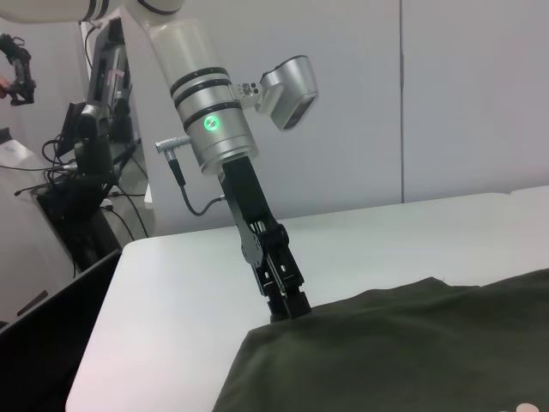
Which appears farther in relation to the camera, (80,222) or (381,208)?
(80,222)

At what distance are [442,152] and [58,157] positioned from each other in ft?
3.666

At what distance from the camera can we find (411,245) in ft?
2.152

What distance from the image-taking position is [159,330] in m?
0.509

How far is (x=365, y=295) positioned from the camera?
53.2 centimetres

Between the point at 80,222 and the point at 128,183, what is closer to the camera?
the point at 80,222

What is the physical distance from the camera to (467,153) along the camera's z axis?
0.846m

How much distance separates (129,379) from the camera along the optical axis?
0.436 meters

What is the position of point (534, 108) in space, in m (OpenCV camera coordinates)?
(0.408, -0.159, 0.838)

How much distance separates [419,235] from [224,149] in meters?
0.358

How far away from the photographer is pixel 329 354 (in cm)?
43.2

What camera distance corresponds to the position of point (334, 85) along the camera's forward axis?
2.573ft

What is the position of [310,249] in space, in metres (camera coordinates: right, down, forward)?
(0.040, 0.054, 0.677)

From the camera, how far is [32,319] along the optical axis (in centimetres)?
57.3

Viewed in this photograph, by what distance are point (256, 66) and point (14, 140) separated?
49.13 inches

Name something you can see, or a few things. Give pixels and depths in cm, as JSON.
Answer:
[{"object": "cloth", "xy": [319, 352], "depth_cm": 43.5}]

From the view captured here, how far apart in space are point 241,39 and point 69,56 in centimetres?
163.2

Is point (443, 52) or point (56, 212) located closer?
point (443, 52)
